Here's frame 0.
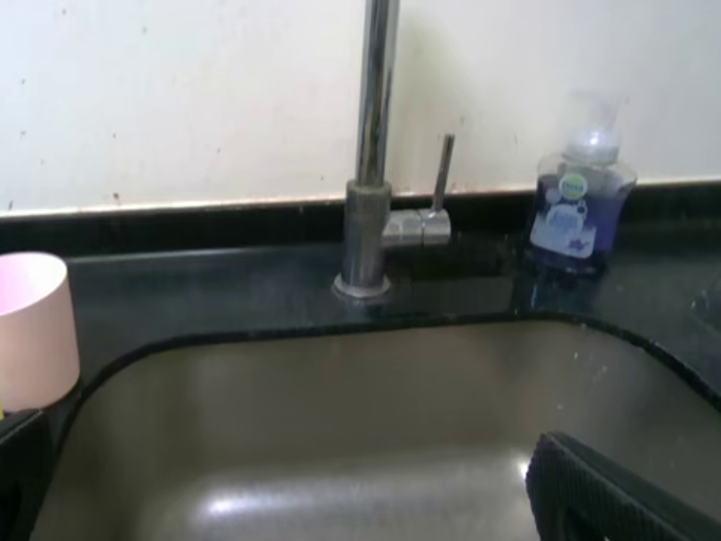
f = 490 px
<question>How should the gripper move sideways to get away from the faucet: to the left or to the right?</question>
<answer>left</answer>
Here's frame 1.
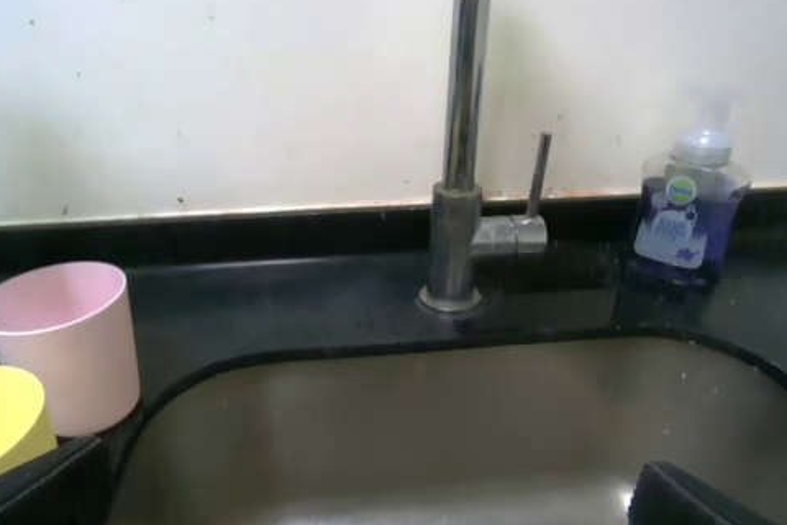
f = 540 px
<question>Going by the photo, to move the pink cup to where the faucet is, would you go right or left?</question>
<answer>right</answer>
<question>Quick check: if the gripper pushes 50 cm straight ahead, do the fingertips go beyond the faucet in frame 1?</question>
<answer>yes</answer>
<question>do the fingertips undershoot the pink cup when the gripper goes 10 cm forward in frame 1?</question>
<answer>yes</answer>
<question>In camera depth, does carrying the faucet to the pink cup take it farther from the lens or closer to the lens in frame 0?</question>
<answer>closer</answer>
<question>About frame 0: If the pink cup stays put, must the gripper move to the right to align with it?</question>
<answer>no</answer>
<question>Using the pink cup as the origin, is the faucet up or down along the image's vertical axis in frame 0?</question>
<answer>up</answer>
